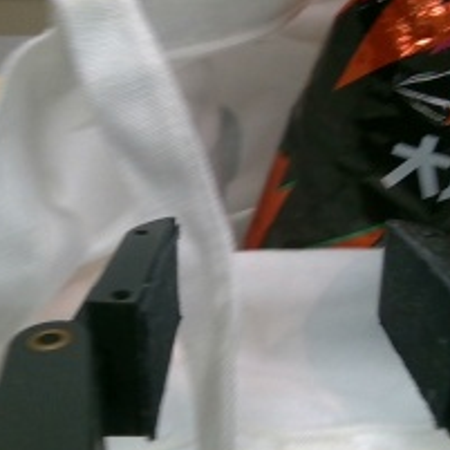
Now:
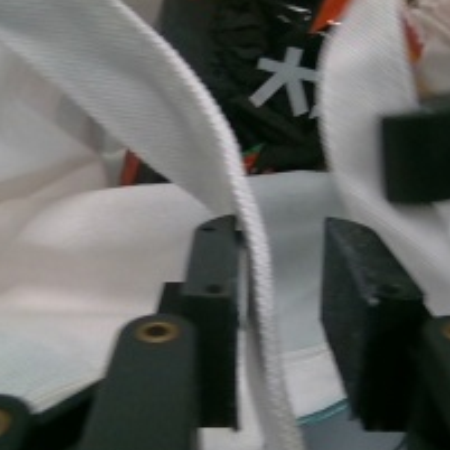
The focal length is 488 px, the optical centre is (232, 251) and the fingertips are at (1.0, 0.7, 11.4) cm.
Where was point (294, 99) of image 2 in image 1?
[424, 183]
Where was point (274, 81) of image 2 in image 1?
[407, 165]
